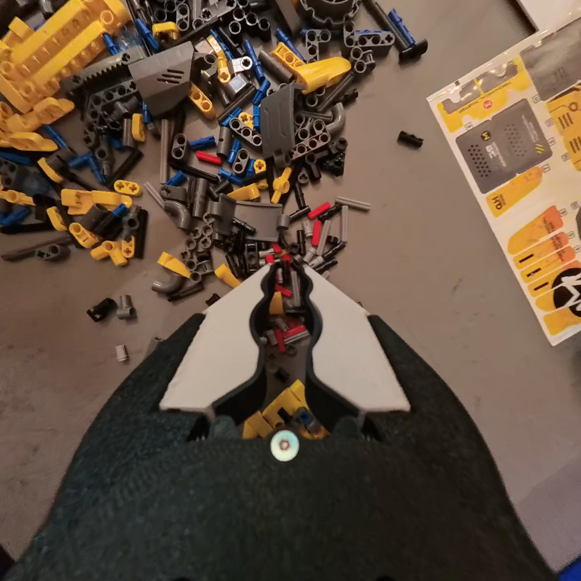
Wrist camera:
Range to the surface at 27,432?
Approximately 163 mm
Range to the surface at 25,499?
Approximately 166 mm
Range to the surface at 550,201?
Approximately 166 mm
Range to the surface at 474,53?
Approximately 160 mm
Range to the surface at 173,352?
Approximately 79 mm
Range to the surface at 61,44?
Approximately 148 mm
